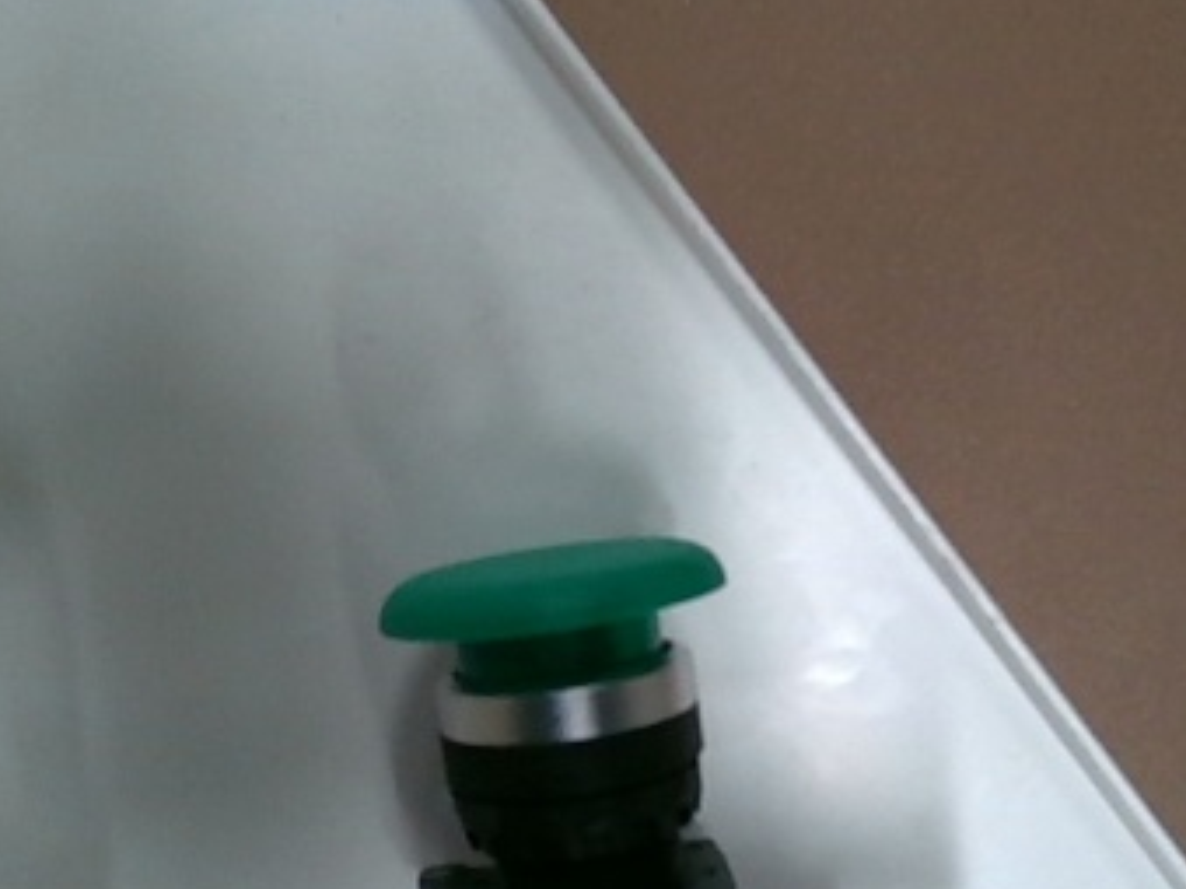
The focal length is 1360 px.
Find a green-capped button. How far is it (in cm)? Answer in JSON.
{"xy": [544, 617], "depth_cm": 14.5}
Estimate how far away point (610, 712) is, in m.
0.148
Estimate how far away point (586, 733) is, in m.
0.147
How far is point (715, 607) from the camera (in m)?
0.174
